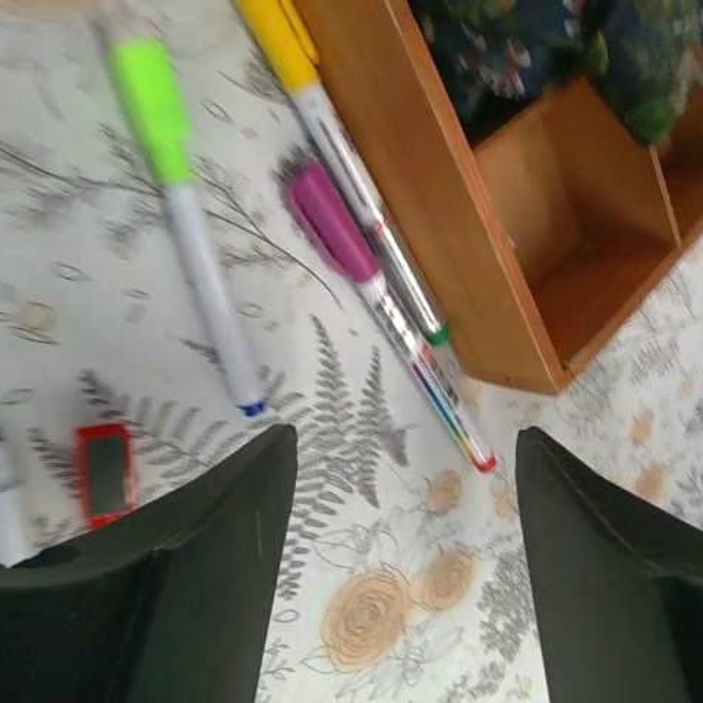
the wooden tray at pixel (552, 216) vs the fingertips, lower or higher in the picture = higher
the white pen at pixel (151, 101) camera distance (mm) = 161
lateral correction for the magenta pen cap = left
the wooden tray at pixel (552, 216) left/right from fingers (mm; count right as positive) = 61
